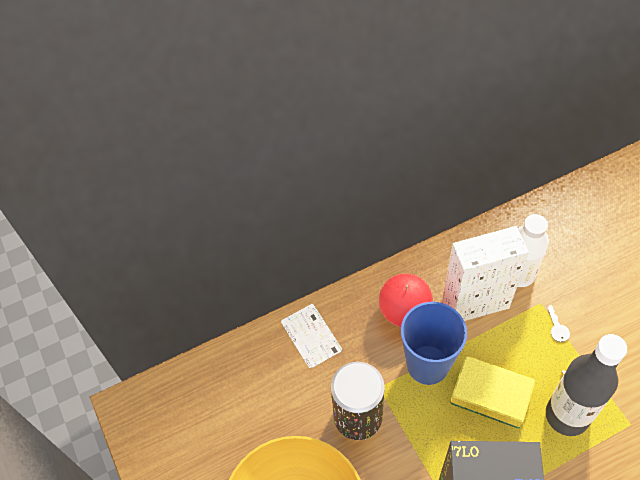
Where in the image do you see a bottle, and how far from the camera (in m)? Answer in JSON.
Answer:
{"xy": [586, 387], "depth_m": 0.967}

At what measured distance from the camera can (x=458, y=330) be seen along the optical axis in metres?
1.081

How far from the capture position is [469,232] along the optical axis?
1260 mm

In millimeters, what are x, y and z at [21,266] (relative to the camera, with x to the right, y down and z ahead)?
(-760, 67, 2106)

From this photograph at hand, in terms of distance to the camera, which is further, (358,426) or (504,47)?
(504,47)

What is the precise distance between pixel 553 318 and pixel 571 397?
0.647 feet

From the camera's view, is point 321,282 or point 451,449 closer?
point 451,449

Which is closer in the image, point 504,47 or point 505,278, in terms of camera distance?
point 505,278

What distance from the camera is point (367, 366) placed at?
1029 mm

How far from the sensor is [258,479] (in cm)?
106.8

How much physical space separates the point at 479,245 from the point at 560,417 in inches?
9.60

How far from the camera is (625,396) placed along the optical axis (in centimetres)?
112.0

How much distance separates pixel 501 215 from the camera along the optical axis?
50.09 inches

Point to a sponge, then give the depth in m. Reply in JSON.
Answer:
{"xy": [493, 392], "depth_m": 1.098}

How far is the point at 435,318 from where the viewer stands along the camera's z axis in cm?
110.3

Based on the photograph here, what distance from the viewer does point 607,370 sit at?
93.1cm

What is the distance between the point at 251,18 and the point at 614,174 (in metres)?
0.617

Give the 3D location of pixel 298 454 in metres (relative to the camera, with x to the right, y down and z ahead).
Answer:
(-0.028, 0.278, 1.074)

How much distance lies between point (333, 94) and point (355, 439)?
0.554 m
